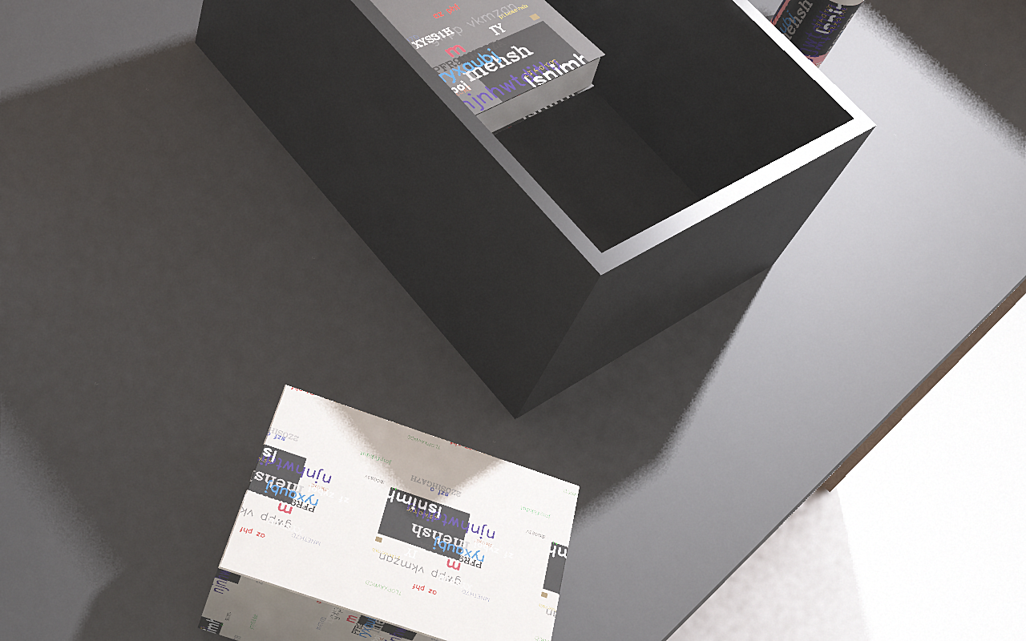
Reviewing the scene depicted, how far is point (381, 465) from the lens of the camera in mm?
855

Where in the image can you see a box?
(388, 537)

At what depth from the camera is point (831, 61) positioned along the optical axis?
1.374 m

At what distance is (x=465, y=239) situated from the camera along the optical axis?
96.7 cm

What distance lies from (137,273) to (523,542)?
335 millimetres

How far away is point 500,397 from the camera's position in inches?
39.79

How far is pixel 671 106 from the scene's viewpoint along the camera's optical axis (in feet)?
3.870

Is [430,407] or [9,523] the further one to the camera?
[430,407]

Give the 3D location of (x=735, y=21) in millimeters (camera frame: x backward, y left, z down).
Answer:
(-1096, -170, -229)

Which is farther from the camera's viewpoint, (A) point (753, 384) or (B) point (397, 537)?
(A) point (753, 384)

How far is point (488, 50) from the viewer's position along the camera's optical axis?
1022 mm

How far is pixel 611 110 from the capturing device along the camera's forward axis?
1228 millimetres

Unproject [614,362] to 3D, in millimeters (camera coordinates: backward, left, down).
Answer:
(-1068, -76, 31)

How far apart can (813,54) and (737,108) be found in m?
0.187

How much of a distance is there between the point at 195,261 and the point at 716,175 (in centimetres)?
43.3

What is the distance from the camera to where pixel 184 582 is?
2.824ft

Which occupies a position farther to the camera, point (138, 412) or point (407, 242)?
point (407, 242)

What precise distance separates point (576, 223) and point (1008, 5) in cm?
67.7
